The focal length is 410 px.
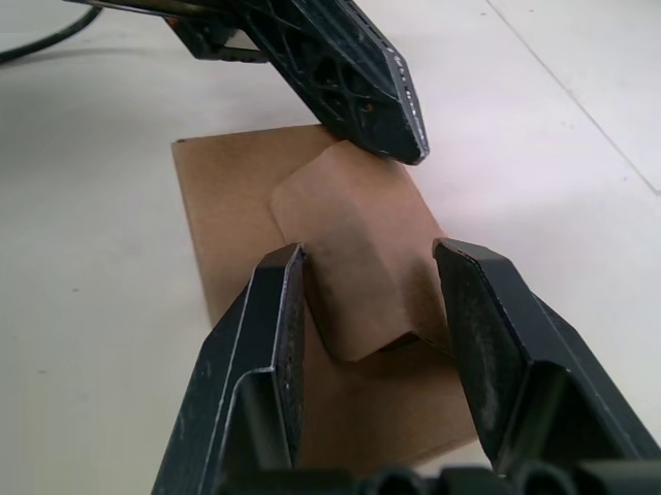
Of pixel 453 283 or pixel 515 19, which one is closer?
pixel 453 283

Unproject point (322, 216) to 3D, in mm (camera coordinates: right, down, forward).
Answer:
(-2, -8, 108)

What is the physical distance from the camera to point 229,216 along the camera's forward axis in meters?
0.112

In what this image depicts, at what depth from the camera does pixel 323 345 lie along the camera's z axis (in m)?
0.097

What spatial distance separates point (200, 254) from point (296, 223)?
0.088 ft

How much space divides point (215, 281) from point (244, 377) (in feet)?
0.161

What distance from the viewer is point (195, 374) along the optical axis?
61 millimetres

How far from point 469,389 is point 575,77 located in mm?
286

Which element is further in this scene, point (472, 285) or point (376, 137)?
point (376, 137)

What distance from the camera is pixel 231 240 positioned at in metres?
0.109

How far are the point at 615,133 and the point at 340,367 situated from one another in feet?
0.844

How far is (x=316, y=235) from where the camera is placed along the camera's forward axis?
106mm

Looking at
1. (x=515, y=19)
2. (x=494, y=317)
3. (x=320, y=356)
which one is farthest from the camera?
(x=515, y=19)

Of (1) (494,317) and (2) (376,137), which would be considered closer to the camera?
(1) (494,317)

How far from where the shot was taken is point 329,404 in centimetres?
9.0

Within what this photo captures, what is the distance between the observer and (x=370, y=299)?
9.5 cm

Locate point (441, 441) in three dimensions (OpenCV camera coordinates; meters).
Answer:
(0.025, 0.043, 0.088)

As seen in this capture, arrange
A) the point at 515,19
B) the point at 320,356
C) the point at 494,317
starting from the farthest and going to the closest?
the point at 515,19
the point at 320,356
the point at 494,317

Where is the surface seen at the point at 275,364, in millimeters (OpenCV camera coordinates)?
(-8, 18, 61)

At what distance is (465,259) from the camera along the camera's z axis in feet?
0.265

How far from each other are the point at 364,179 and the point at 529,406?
0.233ft

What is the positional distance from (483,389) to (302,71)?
0.098 metres

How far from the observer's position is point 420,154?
0.111 metres
